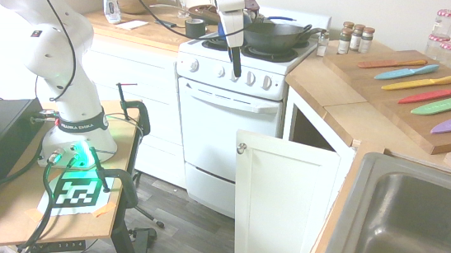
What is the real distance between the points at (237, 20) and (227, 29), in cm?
3.0
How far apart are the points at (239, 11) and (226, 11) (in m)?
0.030
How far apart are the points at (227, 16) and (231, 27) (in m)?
0.024
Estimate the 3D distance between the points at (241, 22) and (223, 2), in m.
0.060
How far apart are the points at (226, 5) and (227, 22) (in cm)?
3.6
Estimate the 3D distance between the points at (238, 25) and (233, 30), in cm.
1.6
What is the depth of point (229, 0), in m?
0.731
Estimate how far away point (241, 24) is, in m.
0.751
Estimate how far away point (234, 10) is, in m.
0.739
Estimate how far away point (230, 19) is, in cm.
74.3
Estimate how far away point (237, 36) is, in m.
0.764
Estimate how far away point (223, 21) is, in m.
0.743
